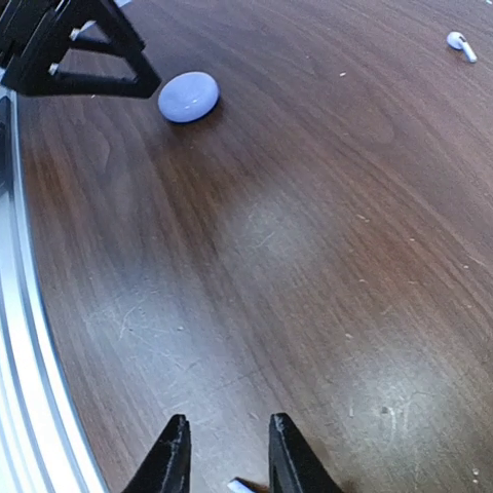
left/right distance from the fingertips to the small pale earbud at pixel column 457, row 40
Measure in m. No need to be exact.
From here, 0.20 m right.

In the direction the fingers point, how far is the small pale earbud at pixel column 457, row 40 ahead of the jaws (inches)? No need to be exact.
Roughly 8 in.

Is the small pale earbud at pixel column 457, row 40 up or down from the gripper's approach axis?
It's up in the gripper's frame.

